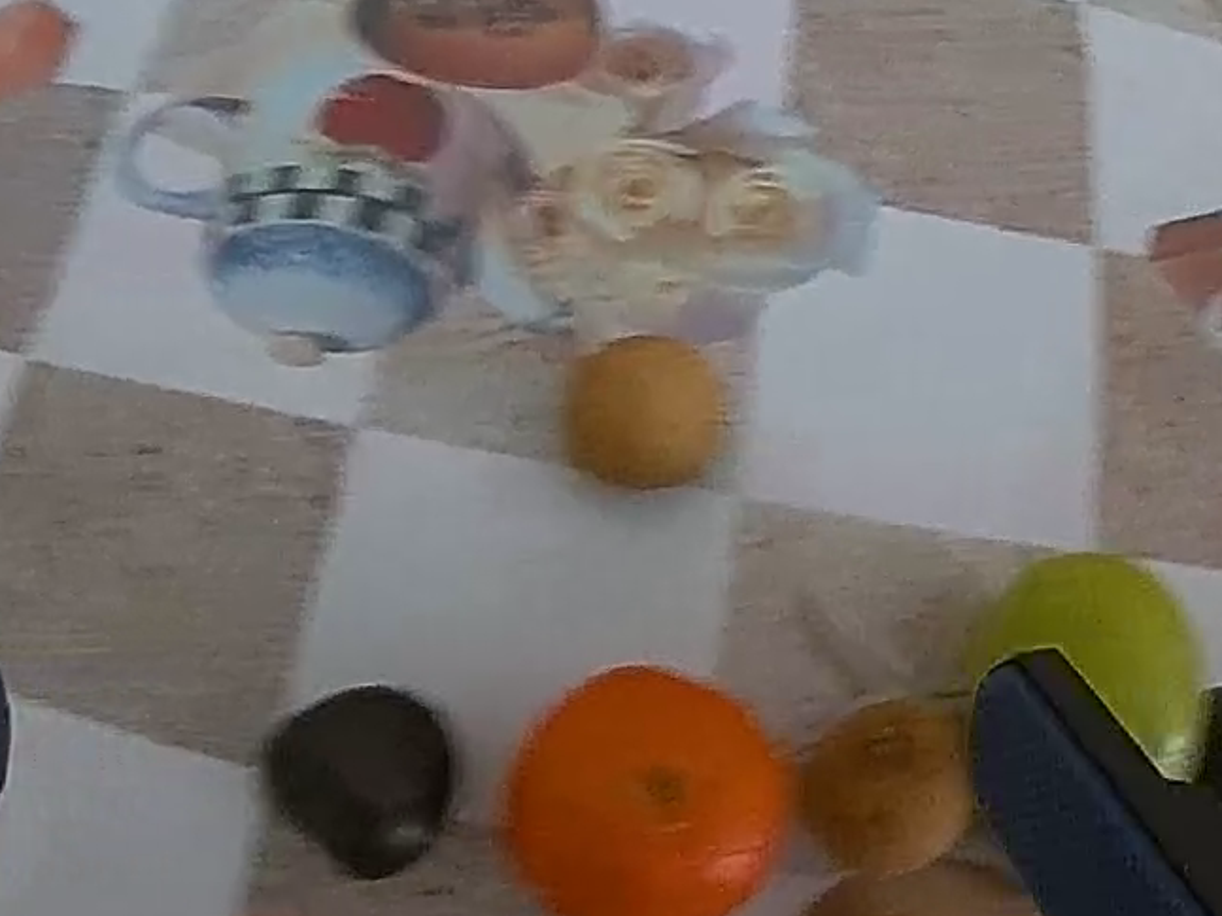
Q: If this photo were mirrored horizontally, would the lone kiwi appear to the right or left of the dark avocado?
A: left
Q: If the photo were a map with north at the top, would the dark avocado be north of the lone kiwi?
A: no
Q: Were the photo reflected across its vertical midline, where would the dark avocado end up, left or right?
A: right
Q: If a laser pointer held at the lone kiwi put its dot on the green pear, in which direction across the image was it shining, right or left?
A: right
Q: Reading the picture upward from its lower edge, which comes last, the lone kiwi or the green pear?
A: the lone kiwi
